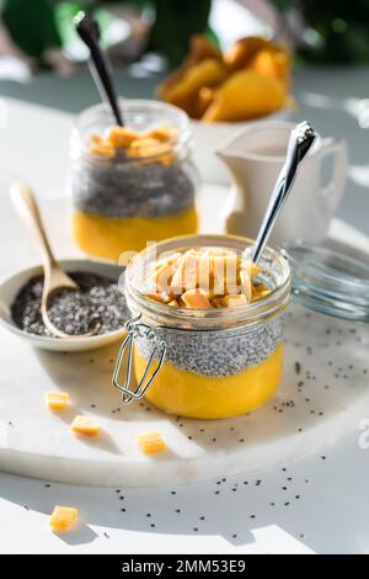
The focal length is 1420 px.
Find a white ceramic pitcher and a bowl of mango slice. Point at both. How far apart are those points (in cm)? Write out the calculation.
White ceramic pitcher: pixel (262, 175), depth ~ 96.0 cm
Bowl of mango slice: pixel (229, 93), depth ~ 109.9 cm
Difference across the image ~ 7.7 cm
Depth difference = 109.9 - 96.0 = 13.9 cm
Straight-line distance = sqrt(difference across the image**2 + depth difference**2) = sqrt(7.7**2 + 13.9**2) = 15.9 cm
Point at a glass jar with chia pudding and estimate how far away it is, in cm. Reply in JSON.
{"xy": [206, 325], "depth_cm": 81.1}
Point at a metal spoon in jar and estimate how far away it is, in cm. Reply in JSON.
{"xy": [47, 258], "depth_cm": 94.8}
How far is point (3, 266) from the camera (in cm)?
98.9
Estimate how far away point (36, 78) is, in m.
1.352
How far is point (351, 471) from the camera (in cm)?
80.9
